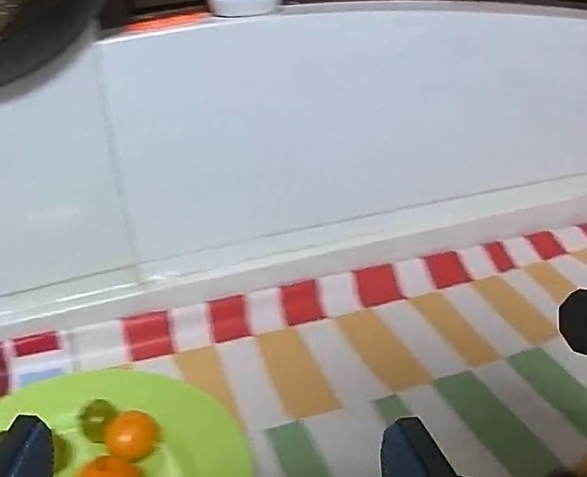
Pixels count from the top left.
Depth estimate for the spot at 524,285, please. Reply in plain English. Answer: It's roughly 49.5 cm from the lens.
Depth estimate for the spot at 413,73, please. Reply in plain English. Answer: It's roughly 46.6 cm from the lens.
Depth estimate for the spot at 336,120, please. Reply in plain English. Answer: It's roughly 45.8 cm from the lens.
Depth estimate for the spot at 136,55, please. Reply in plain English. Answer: It's roughly 38.0 cm from the lens.
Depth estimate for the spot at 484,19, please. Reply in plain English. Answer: It's roughly 46.9 cm from the lens.
